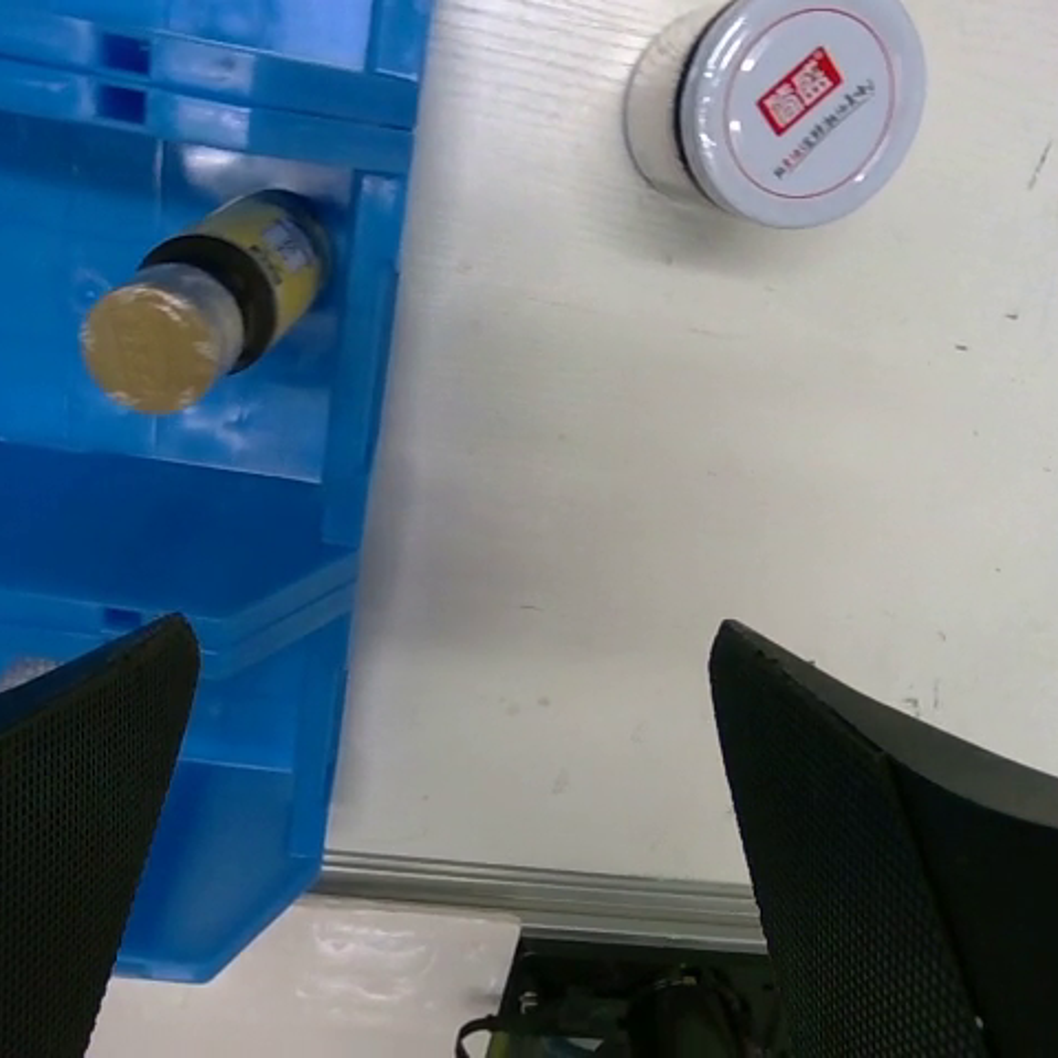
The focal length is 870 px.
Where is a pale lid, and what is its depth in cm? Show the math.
Position in the image: (803, 93)
Edges: (679, 113), (920, 113)
Size in the image = 920 − 679 = 241 px
Actual size ≈ 6.2 cm
Distance = focal length × actual size ÷ size in the image = 870 × 6.2 ÷ 241 = 22.4 cm
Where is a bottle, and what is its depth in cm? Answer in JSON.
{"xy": [225, 287], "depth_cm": 20.5}
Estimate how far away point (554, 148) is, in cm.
30.9
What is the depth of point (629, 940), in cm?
48.6
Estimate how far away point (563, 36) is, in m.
0.294
